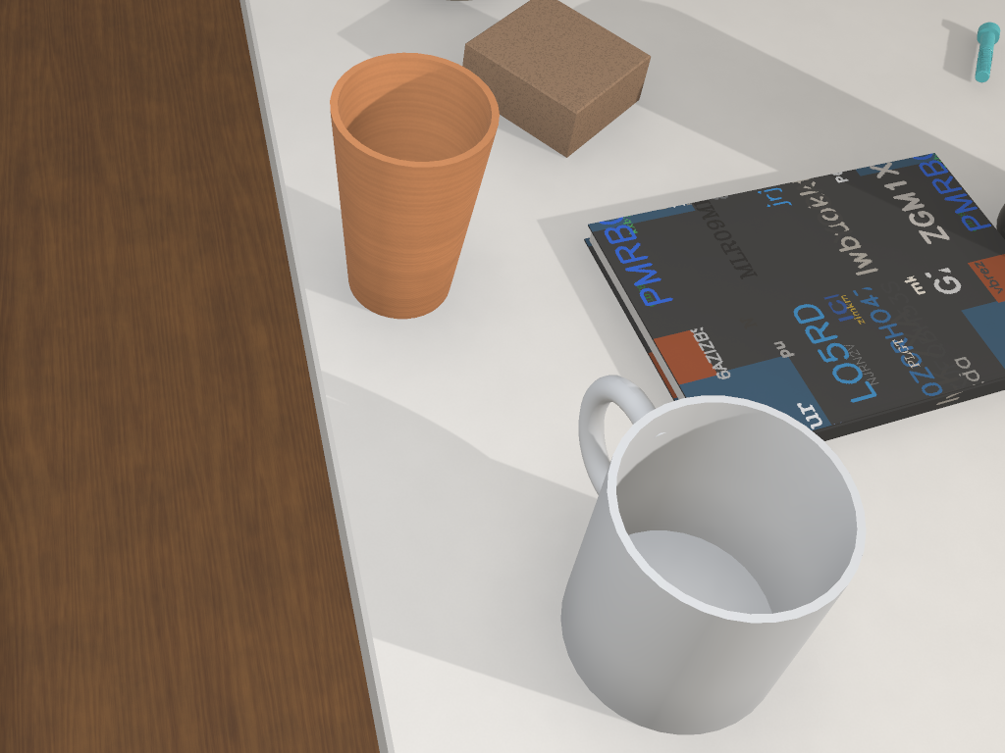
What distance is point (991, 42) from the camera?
2.364ft

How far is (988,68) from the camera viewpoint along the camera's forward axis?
2.318 ft

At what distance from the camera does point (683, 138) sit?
2.140 feet

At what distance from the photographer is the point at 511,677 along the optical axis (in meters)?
0.462

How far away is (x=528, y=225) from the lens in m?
0.601

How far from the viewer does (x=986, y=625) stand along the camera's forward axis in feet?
1.640

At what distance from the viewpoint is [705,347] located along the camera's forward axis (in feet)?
1.818

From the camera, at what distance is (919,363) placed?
22.22 inches

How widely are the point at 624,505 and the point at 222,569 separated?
1039 mm

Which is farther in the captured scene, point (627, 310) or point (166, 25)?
point (166, 25)

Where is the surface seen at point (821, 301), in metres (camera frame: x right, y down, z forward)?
(0.148, -0.035, 0.580)

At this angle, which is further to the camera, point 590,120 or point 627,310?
point 590,120

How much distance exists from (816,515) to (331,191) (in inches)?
11.13

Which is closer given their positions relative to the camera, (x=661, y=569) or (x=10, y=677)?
(x=661, y=569)

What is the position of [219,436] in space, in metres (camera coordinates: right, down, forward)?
(-0.347, 0.074, 1.536)

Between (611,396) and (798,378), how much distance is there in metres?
0.134

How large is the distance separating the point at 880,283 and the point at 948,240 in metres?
0.052

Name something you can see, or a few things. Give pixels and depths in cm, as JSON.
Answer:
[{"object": "cup", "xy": [402, 198], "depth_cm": 48.5}, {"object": "box", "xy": [556, 73], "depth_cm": 62.4}]
